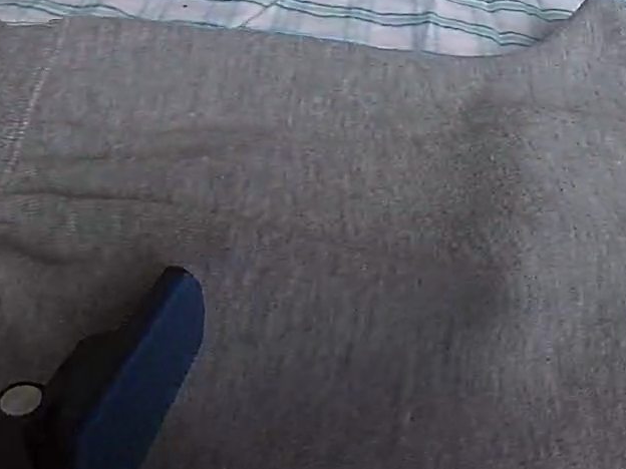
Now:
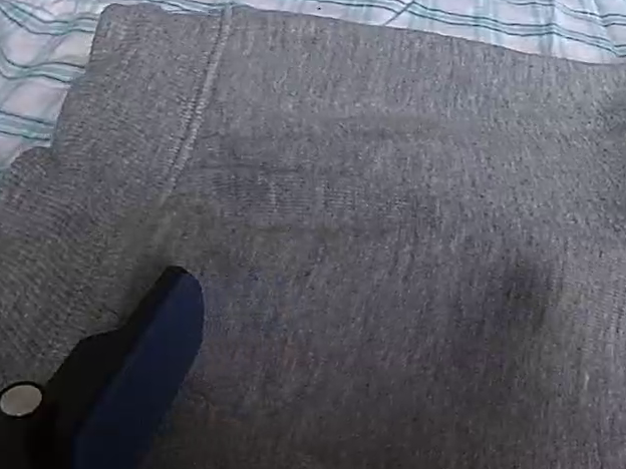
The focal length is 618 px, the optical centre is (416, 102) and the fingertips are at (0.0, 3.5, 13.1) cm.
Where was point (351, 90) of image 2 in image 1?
[183, 100]
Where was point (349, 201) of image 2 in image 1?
[144, 229]
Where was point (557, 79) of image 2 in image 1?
[417, 76]
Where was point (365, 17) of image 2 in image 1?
[229, 14]
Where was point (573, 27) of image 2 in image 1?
[453, 15]
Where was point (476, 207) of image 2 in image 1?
[287, 231]
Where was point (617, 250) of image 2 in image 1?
[444, 275]
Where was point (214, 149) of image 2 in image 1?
[30, 173]
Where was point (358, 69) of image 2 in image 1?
[191, 77]
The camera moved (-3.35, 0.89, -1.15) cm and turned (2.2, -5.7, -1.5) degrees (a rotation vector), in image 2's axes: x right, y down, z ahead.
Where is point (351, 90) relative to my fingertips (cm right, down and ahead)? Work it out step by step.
Match in image 1: (183, 100)
Lens distortion: too large to triangulate
Depth by eye: about 20.1 cm
Right of the camera = (x - centre x) * depth / focal length = (351 - 416) * 20.1 / 618 = -2.1 cm
Down from the camera = (y - centre y) * depth / focal length = (90 - 102) * 20.1 / 618 = -0.4 cm
Offset = (right, down, depth) - fingertips = (-2.1, -0.4, 20.1) - (0.0, 3.5, 13.1) = (-2.1, -3.9, 7.0) cm
Between the fingers? no
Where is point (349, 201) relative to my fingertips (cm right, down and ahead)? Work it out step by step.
Match in image 1: (144, 229)
Lens distortion: too large to triangulate
Depth by eye: about 16.2 cm
Right of the camera = (x - centre x) * depth / focal length = (349 - 416) * 16.2 / 618 = -1.8 cm
Down from the camera = (y - centre y) * depth / focal length = (201 - 102) * 16.2 / 618 = 2.6 cm
Offset = (right, down, depth) - fingertips = (-1.8, 2.6, 16.2) - (0.0, 3.5, 13.1) = (-1.8, -0.9, 3.1) cm
Between the fingers? no
